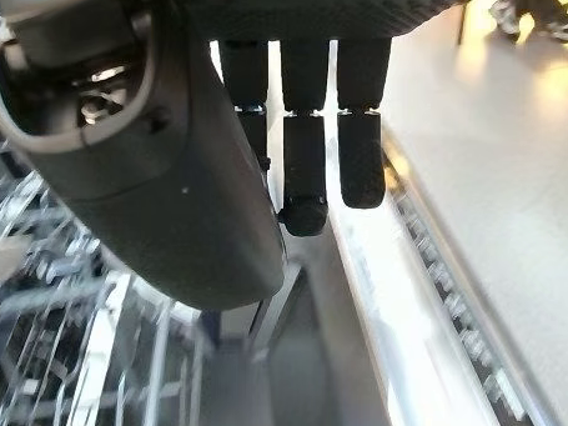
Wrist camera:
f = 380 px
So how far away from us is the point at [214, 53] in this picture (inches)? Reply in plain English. The estimated depth of the point at [214, 53] from the camera is 5.0 inches.
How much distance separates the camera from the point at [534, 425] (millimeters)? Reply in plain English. The point at [534, 425] sits 167 millimeters from the camera.
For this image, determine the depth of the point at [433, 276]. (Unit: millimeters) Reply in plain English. The range from the camera to the point at [433, 276] is 211 millimeters.
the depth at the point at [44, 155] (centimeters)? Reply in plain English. The point at [44, 155] sits 4.9 centimeters from the camera.
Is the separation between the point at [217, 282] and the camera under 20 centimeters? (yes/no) Yes.
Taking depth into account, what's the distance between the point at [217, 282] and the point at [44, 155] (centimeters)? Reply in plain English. The segment joining the point at [217, 282] and the point at [44, 155] has a length of 4.5 centimeters.
